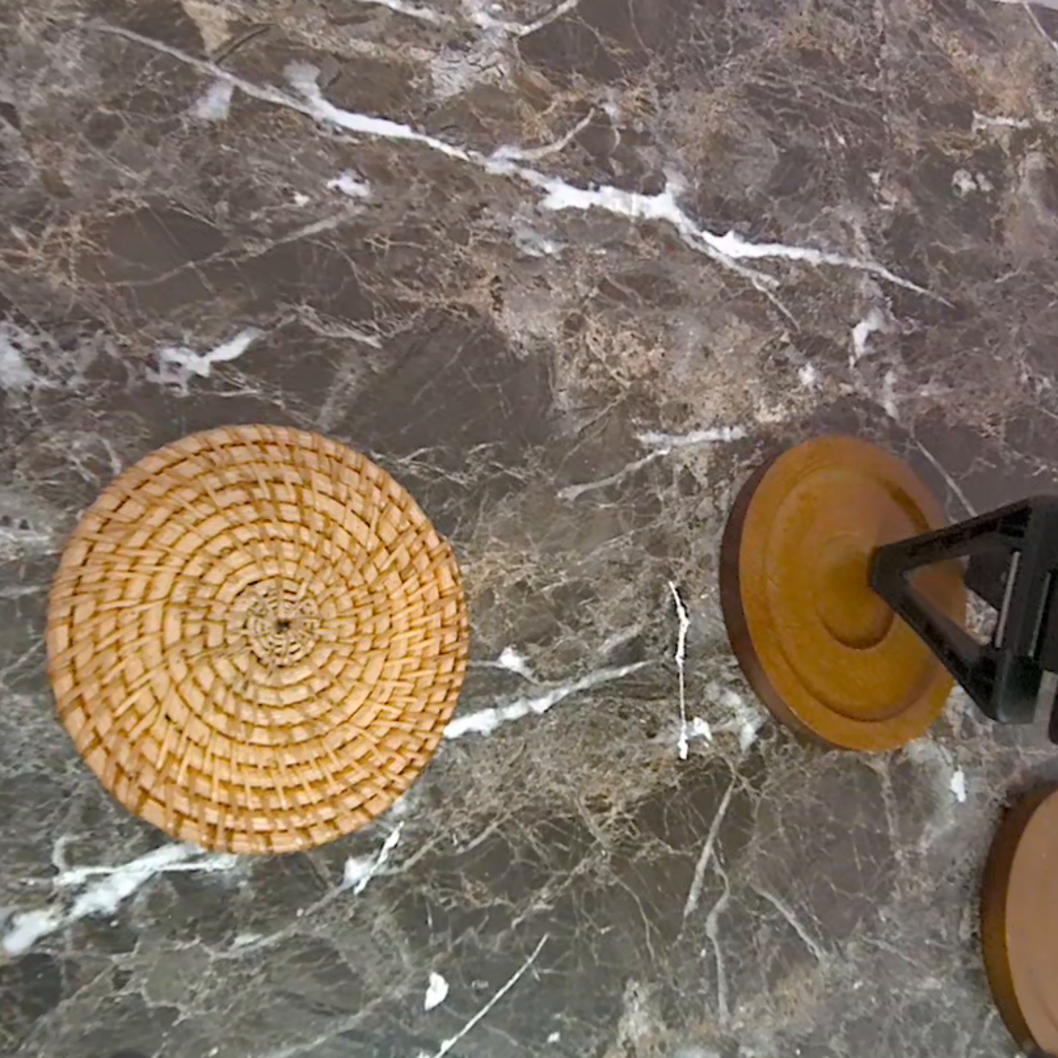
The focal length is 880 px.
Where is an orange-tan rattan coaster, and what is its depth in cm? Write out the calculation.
Pixel: (254, 598)
Edge pixels: (49, 639), (467, 639)
Size in pixels = 467 − 49 = 418 px
Physical size ≈ 10.5 cm
Depth = focal length × physical size / size in pixels = 880 × 10.5 / 418 = 22.1 cm
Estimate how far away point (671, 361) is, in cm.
31.3
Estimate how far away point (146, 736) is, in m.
0.219
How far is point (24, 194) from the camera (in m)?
0.229
